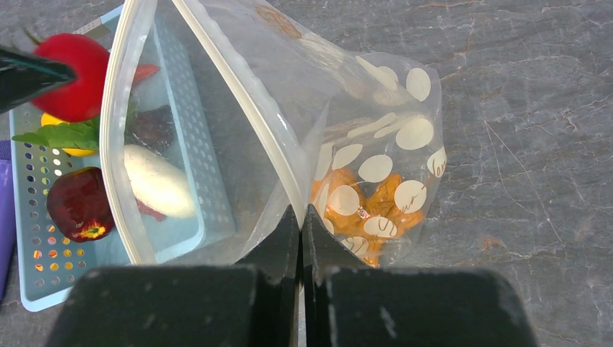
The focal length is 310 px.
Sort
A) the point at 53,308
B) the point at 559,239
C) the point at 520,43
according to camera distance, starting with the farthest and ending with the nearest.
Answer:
the point at 53,308, the point at 520,43, the point at 559,239

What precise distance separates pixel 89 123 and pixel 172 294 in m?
0.413

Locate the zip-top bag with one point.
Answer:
(375,165)

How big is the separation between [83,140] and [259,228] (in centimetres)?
22.7

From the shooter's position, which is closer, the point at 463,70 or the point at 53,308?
the point at 463,70

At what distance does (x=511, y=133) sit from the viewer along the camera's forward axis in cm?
30.3

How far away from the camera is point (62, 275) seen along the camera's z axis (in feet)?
1.113

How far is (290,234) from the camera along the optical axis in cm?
10.2

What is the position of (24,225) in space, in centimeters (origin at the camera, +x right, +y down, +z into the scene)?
(-29.5, 5.4, 32.5)

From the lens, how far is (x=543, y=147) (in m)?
0.293

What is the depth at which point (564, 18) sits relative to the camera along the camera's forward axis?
313 millimetres

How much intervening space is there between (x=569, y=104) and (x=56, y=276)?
1.806 feet

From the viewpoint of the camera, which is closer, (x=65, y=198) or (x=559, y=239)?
(x=559, y=239)

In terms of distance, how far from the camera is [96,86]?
26.5cm

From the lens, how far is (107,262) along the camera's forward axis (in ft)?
1.251

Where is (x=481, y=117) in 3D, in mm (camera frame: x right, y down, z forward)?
(178, -58, 313)

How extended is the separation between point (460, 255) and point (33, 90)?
1.246ft

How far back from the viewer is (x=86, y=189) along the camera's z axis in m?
0.342

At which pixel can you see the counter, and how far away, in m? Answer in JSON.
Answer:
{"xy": [543, 108], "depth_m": 0.300}
